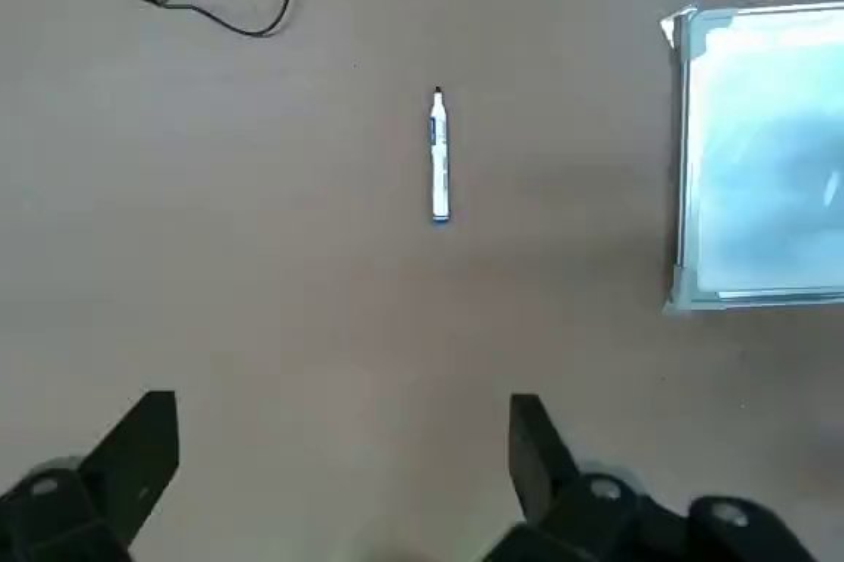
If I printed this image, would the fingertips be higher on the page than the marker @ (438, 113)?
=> no
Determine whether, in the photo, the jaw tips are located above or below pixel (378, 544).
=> above
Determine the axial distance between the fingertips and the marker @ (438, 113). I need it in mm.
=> 429 mm
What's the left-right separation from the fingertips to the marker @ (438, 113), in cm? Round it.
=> right by 6 cm
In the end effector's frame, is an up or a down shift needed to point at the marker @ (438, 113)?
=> up
